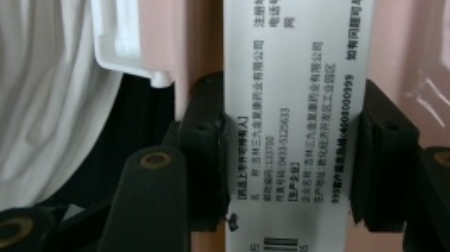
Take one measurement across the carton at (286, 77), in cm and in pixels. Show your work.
Real span ~ 2.7 cm
Opposite edges: (224, 77), (364, 77)
Span in pixels = 364 - 224 = 140 px
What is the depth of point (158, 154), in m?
0.07
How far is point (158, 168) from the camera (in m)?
0.07
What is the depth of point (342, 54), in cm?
6.8
